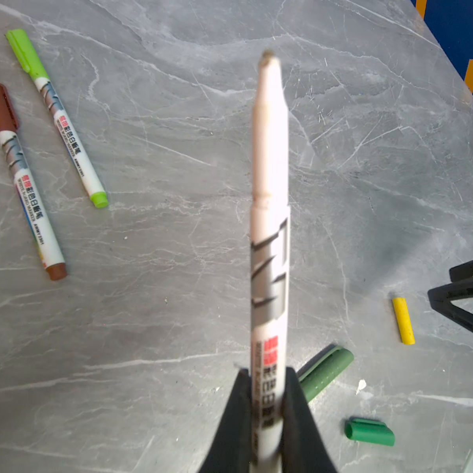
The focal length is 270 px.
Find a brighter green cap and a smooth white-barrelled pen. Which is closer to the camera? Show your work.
Brighter green cap: at (17, 36), depth ≈ 19.4 cm
Smooth white-barrelled pen: at (269, 211), depth ≈ 6.3 cm
Compare the depths: 6.3 < 19.4
Closer: smooth white-barrelled pen
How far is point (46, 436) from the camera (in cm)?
15.2
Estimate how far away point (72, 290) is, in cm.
17.5
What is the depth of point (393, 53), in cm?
39.7
